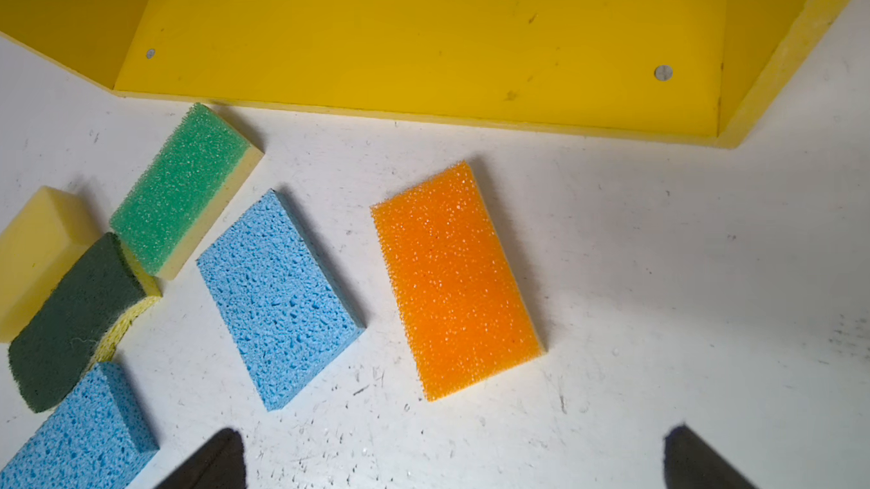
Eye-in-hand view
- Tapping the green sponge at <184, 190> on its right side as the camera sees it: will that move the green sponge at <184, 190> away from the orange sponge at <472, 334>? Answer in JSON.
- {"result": "yes"}
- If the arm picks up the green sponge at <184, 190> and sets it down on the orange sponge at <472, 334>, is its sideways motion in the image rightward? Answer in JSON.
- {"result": "yes"}
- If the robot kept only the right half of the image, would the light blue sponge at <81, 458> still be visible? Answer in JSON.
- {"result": "no"}
